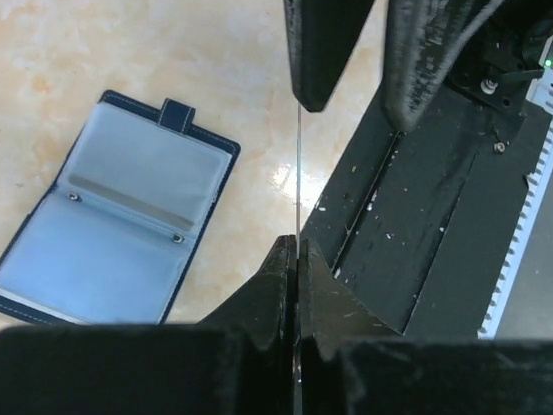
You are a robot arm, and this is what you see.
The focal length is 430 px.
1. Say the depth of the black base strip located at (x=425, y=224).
32.5 cm
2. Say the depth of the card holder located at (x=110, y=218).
28.0 cm
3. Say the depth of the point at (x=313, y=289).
9.7 cm
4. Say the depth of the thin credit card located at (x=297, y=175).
31.9 cm
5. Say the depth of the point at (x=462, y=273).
31.8 cm
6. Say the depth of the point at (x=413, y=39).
8.8 cm
